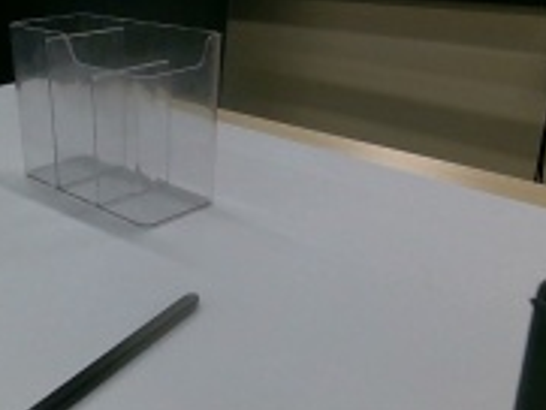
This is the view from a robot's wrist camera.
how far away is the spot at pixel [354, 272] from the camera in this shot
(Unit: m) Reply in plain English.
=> The spot at pixel [354, 272] has a depth from the camera of 0.334 m.
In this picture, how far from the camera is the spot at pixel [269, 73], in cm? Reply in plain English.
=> In this image, the depth of the spot at pixel [269, 73] is roughly 178.4 cm.
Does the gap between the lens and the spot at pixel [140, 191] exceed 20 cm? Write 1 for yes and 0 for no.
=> 1
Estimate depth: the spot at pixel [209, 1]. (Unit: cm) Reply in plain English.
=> In this image, the depth of the spot at pixel [209, 1] is roughly 130.8 cm.
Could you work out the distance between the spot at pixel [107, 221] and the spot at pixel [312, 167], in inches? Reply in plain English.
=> As the crow flies, the spot at pixel [107, 221] to the spot at pixel [312, 167] is 6.3 in.
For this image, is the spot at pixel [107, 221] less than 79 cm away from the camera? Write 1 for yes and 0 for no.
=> 1
